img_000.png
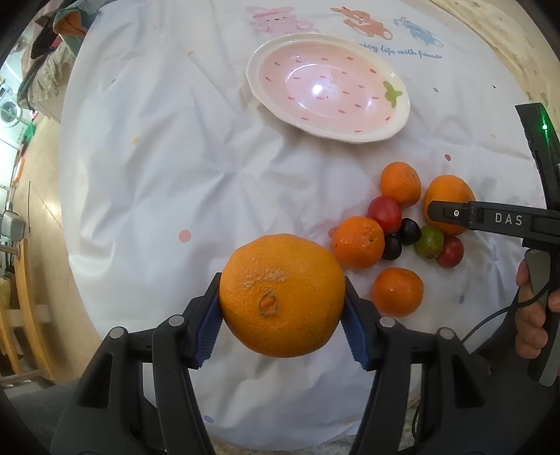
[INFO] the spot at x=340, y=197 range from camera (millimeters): 186
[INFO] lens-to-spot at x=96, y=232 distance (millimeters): 156
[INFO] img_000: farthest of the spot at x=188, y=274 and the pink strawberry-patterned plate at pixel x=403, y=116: pink strawberry-patterned plate at pixel x=403, y=116
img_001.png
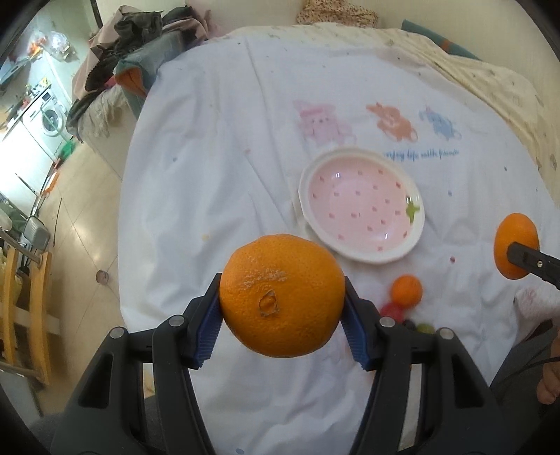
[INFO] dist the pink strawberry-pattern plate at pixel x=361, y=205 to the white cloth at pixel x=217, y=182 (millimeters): 222
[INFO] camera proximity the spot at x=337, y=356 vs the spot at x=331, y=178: spot at x=337, y=356
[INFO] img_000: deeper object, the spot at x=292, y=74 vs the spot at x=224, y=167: spot at x=292, y=74
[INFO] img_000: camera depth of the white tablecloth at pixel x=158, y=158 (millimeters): 177
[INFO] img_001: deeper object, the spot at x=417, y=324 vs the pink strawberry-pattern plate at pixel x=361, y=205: pink strawberry-pattern plate at pixel x=361, y=205
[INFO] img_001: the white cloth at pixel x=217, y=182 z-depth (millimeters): 311
